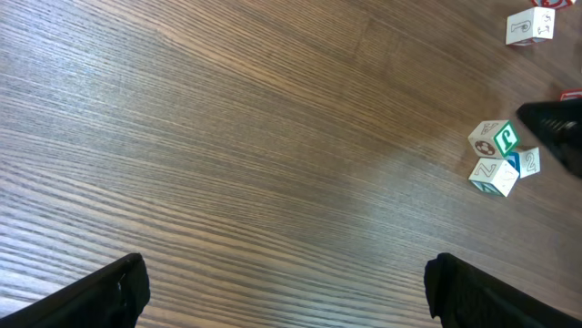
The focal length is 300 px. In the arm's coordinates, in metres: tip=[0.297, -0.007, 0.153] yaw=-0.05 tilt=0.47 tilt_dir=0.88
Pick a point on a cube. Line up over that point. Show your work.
Cube: pixel (530, 24)
Spot straight below the gripper: (233, 187)
Gap right in the image ≈ 0.307 m
Gap up in the image ≈ 0.165 m
Image right, in the arm's axes = (cos(yaw), sin(yaw)) = (cos(-0.05), sin(-0.05)) = (0.999, -0.050)
Image up, in the arm's axes = (-sin(yaw), cos(yaw)) = (0.050, 0.999)
Move = gap right × image right + gap up × image up = 0.307 × (0.999, -0.050) + 0.165 × (0.050, 0.999) = (0.315, 0.149) m
Target = tip + move = (0.297, -0.007) + (0.315, 0.149) = (0.612, 0.142) m
Distance to move = √(0.315² + 0.149²) = 0.348 m
Lined up before the move (within 0.02 m)? 0.348 ≥ 0.02, so no
